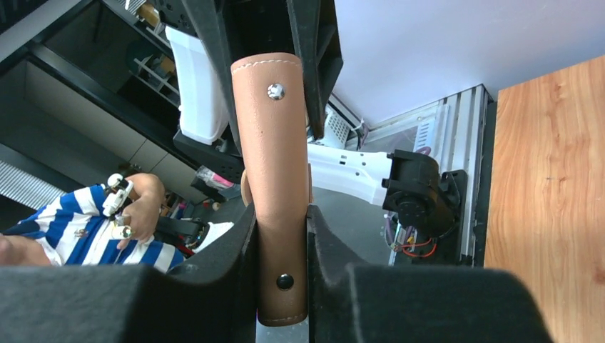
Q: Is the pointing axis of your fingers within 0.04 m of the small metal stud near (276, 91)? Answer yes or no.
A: No.
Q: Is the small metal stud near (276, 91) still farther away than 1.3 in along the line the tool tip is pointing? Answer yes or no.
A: No.
